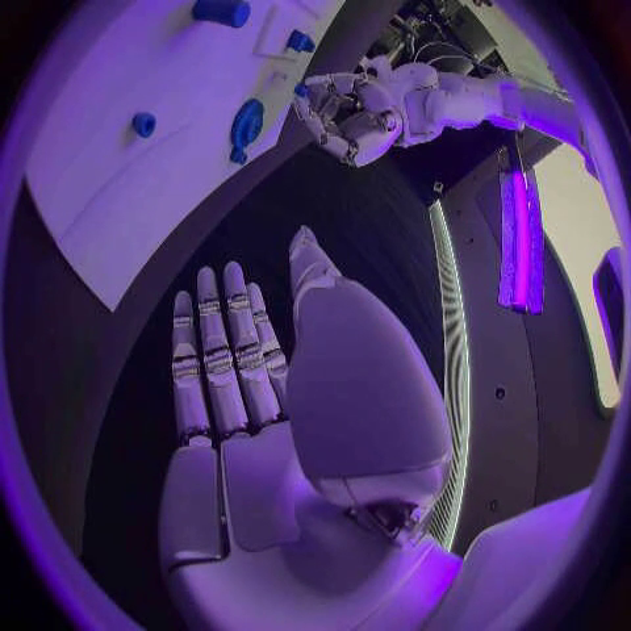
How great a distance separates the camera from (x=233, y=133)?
167 millimetres

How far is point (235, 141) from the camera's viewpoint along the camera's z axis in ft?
0.579

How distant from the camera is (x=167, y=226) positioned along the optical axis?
0.160m

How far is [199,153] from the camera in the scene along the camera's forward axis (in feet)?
0.461

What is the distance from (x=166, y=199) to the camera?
0.134m

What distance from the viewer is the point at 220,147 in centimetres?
16.8
